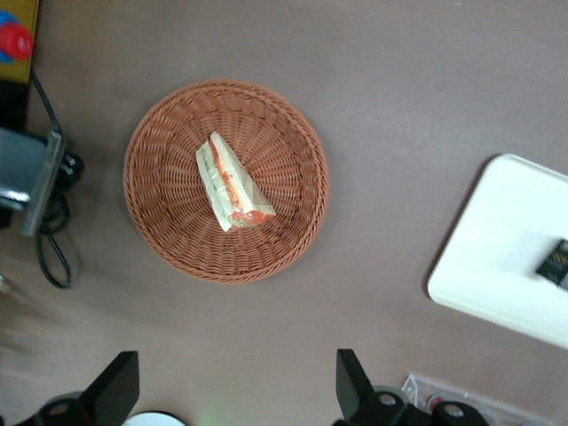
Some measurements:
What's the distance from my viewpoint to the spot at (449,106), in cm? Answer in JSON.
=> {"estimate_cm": 51.3}
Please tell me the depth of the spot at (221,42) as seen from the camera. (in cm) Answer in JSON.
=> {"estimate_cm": 49.1}
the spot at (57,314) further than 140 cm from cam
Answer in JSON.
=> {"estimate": false}
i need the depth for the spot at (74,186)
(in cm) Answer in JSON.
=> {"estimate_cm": 54.6}
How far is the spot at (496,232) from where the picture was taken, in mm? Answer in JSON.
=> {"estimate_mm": 561}
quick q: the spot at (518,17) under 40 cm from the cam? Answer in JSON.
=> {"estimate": false}
